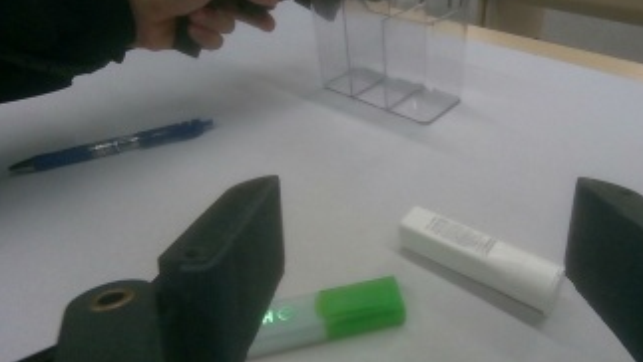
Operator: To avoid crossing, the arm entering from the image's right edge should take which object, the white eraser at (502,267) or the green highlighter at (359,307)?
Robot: the white eraser
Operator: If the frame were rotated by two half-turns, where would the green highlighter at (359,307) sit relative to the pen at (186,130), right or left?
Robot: right
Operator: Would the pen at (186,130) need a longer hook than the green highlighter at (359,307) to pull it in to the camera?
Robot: yes
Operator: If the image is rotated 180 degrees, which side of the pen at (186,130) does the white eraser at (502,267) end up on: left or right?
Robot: left
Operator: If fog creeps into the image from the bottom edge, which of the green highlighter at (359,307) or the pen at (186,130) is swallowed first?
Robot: the green highlighter
